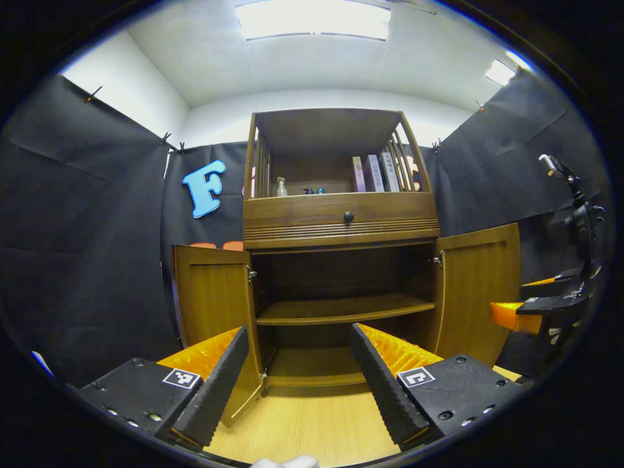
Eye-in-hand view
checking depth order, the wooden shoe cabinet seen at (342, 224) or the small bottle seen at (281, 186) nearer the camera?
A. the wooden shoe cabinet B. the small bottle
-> A
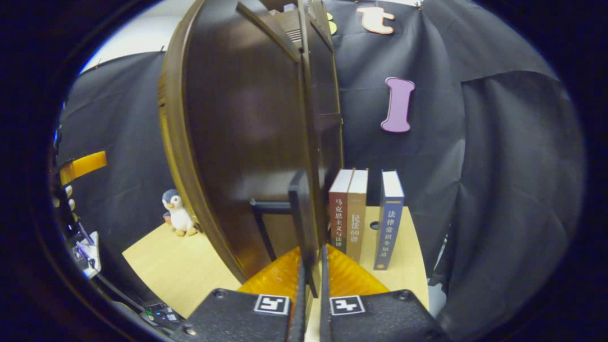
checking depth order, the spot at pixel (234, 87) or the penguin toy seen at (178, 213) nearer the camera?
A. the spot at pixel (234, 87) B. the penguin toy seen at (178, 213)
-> A
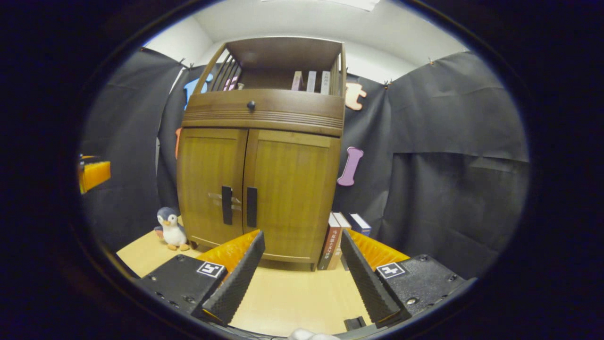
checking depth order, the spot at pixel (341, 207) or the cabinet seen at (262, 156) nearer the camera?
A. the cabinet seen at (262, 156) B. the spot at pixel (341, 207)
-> A
